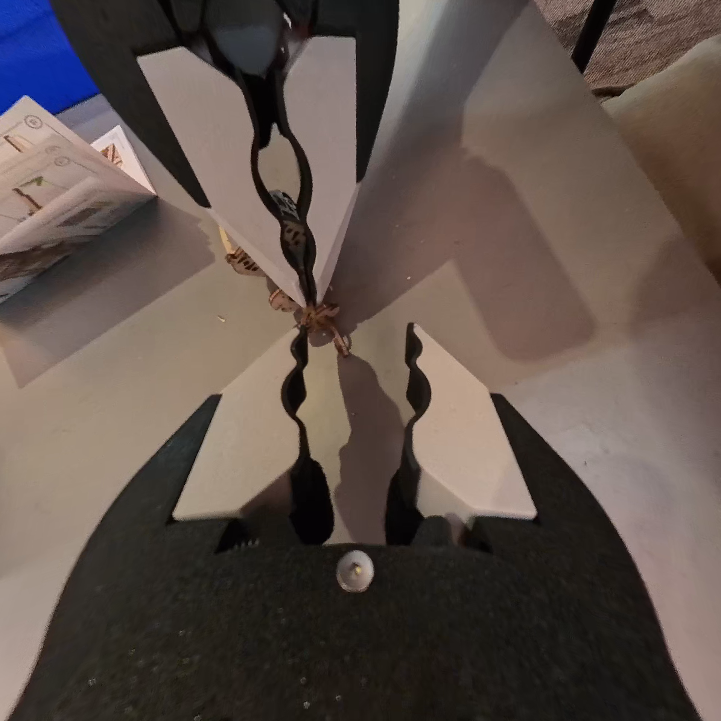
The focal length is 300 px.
How far is it from the open instruction booklet near [58, 202] over to the grey table near [97, 390]?
Answer: Around 0.114 meters.
Tell me which of the grey table near [97, 390] and the open instruction booklet near [58, 202] sits nearer to the lens.
Answer: Pretty sure it's the open instruction booklet.
From the camera, how far is the spot at [271, 53]?
Answer: Roughly 0.105 meters from the viewpoint.
Which of the spot at [654, 198] and the spot at [674, 496] is at the greater distance from the camera?
Answer: The spot at [654, 198] is further away.
Distance from the spot at [271, 53] to the spot at [45, 404]?
Answer: Straight line: 0.252 meters.
